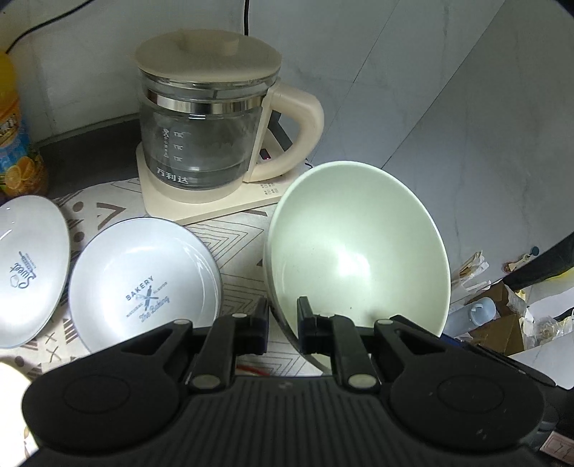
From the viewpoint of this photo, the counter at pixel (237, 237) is 34.7 centimetres away.
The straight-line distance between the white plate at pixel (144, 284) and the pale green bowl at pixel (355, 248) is 23.5 centimetres.
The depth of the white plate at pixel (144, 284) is 27.7 centimetres.
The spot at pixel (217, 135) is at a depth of 24.8 centimetres.
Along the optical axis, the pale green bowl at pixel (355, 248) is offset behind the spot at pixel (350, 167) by 4.1 centimetres.
